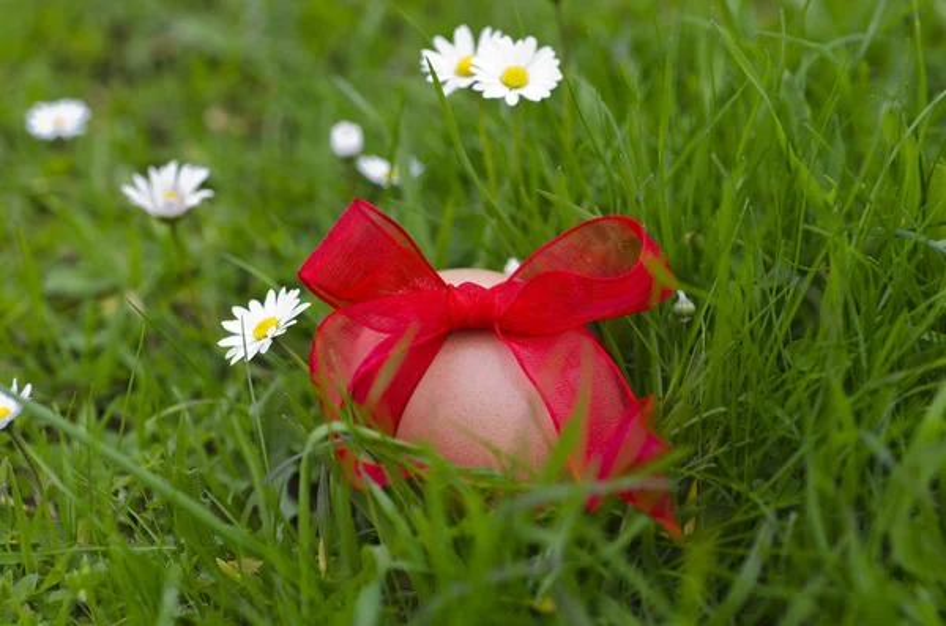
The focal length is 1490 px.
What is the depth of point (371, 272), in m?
0.40
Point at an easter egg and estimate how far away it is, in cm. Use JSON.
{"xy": [480, 401], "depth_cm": 36.8}
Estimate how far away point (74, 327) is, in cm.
51.7
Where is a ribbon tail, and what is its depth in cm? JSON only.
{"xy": [599, 412], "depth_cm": 37.3}
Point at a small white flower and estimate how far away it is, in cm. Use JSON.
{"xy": [260, 324], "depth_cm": 39.9}
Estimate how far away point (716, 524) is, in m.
0.37
